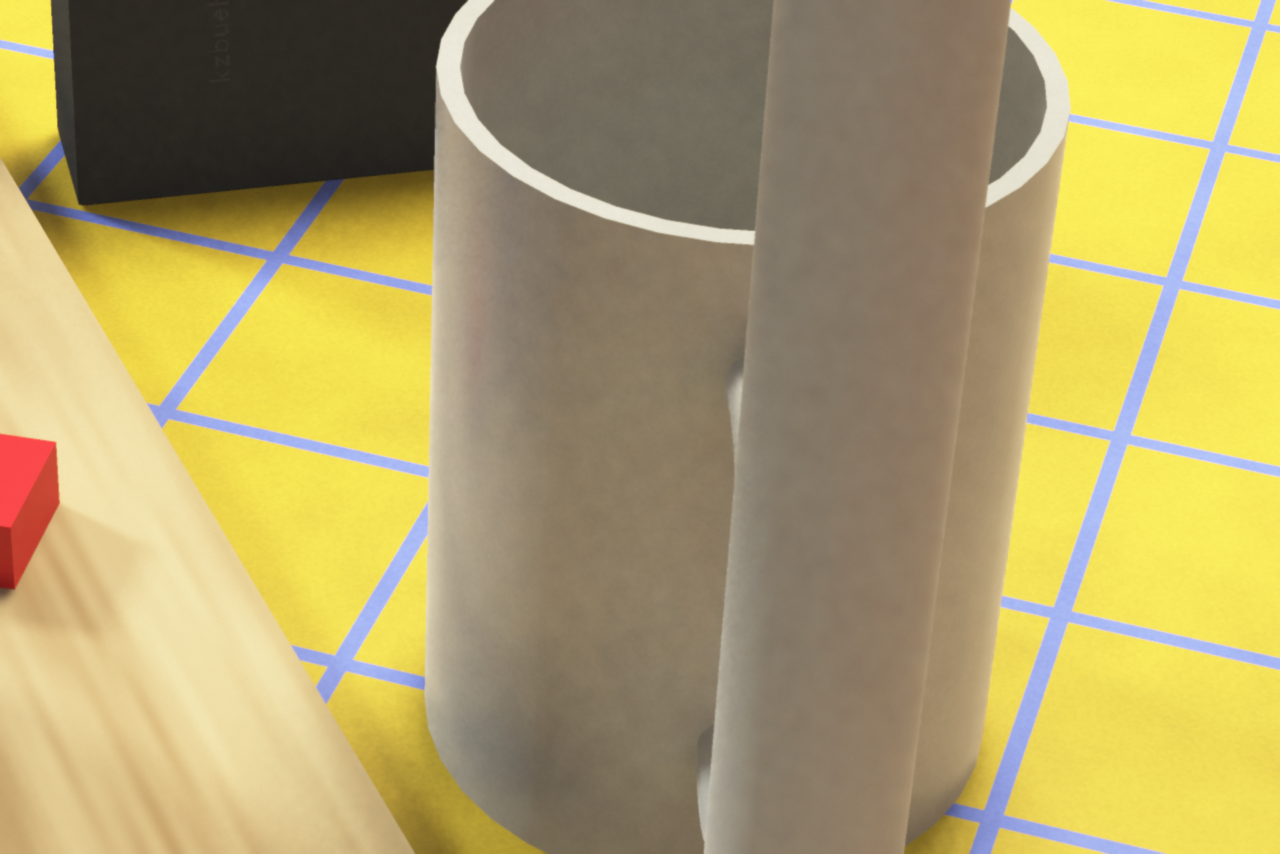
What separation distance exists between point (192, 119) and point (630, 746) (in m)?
0.188

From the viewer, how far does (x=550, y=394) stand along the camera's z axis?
0.446 m

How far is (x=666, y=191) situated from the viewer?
1.674 ft

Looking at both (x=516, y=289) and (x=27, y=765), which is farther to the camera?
(x=27, y=765)

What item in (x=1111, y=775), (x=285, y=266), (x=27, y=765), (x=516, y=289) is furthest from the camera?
(x=285, y=266)

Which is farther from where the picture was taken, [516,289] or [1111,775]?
[1111,775]

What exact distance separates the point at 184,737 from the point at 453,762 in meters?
0.040

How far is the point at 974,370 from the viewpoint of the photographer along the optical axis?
0.449 meters

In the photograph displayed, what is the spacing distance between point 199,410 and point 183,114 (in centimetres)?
6.7

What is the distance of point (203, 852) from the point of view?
1.528 ft

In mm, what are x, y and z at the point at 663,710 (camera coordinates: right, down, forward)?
(3, 38, 467)

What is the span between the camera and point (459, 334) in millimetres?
458

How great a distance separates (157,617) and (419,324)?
0.105m

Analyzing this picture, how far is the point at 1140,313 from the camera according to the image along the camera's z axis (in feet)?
1.994

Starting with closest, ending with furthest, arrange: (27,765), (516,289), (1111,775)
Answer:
1. (516,289)
2. (27,765)
3. (1111,775)

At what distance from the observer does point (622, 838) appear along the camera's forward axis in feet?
1.579

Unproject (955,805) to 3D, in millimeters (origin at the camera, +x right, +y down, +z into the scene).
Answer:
(45, 54, 502)

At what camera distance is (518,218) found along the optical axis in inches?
17.15

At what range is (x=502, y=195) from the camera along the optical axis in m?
0.437

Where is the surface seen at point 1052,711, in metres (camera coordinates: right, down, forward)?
(0.061, 0.042, 0.520)

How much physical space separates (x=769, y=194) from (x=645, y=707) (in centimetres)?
17.8

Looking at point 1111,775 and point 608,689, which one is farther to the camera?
point 1111,775

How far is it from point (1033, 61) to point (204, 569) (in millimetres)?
144
